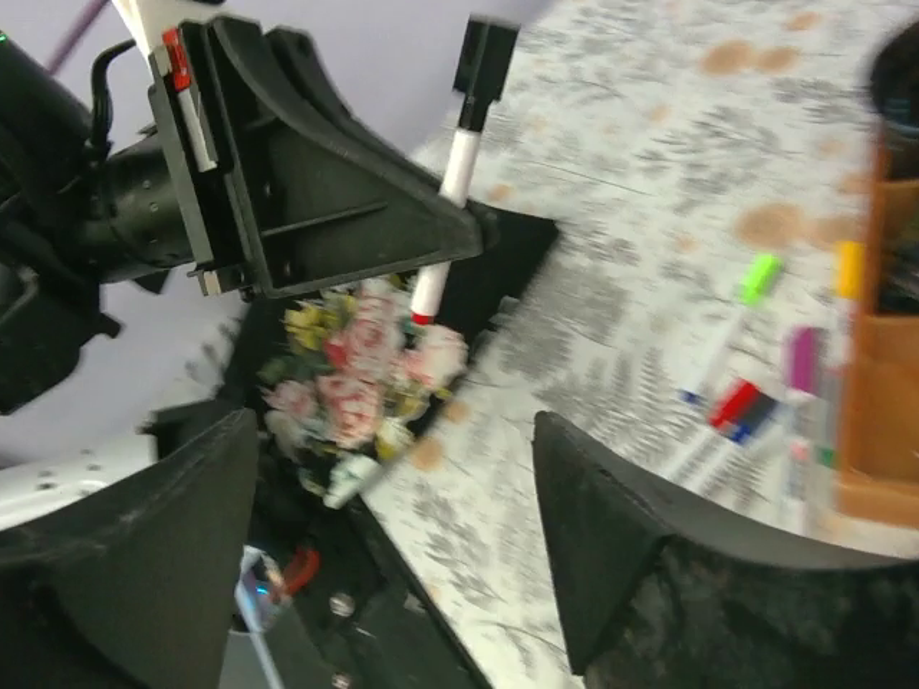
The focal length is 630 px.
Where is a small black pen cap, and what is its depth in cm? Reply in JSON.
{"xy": [488, 46], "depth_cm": 18.5}
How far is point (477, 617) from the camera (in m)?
0.40
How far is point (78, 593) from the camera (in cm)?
6.5
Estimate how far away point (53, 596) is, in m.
0.06
